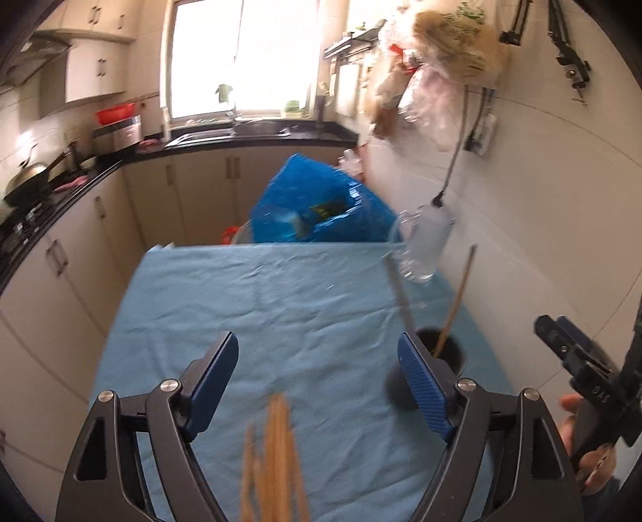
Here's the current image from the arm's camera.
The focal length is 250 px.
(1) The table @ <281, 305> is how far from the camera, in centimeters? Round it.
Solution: The depth is 43 centimeters.
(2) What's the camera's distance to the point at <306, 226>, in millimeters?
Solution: About 813 millimeters from the camera.
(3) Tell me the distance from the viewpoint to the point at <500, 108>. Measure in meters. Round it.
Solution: Roughly 0.37 meters.
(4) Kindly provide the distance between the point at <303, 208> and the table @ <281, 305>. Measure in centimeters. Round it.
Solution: About 46 centimeters apart.
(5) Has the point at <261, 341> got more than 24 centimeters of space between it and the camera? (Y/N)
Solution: Y
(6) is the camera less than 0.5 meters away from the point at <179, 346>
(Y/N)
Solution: Y
